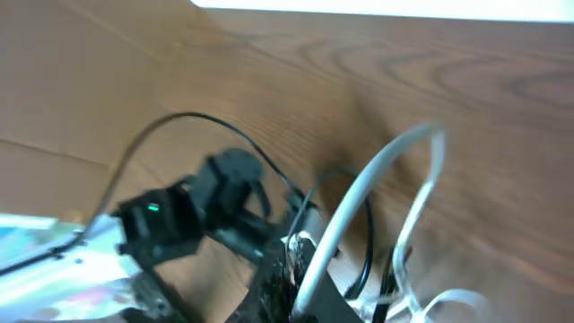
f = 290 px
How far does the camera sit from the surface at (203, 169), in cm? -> Around 33.8 centimeters.
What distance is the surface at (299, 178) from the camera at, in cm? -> I'd say 57.6 centimeters.
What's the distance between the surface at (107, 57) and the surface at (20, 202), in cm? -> Just about 50.5 centimeters.
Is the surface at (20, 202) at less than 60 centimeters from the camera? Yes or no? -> No
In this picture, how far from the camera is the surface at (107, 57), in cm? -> Estimated at 86.5 centimeters.
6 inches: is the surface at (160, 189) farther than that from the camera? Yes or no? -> Yes
